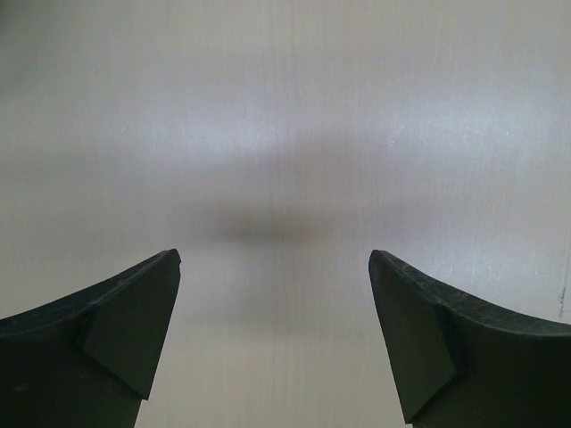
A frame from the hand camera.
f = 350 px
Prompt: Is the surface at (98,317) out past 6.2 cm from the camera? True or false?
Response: True

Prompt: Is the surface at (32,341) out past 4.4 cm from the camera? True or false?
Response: True

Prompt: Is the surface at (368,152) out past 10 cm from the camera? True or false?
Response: True

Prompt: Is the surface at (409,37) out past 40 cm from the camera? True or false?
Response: False

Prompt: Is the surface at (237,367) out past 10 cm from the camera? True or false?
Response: True

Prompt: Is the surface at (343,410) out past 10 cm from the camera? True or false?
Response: True

